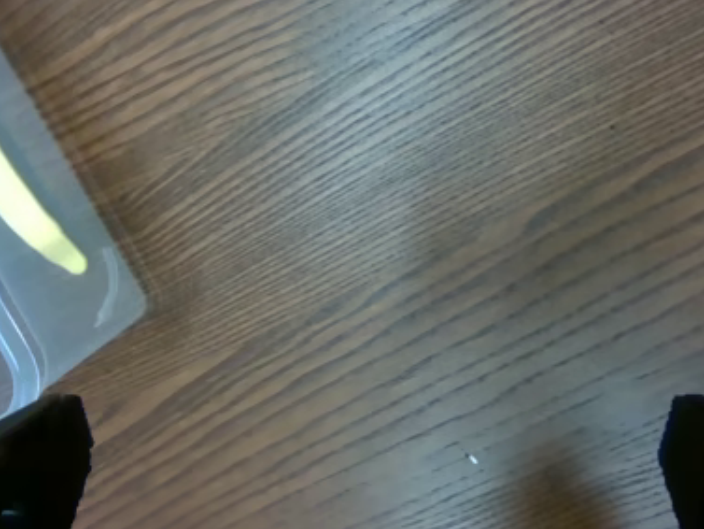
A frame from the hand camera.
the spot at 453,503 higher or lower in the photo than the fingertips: lower
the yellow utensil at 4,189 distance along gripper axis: 0.193 meters
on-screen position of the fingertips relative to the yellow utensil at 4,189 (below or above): below
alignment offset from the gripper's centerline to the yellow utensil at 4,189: 0.174 meters left / 0.041 meters down
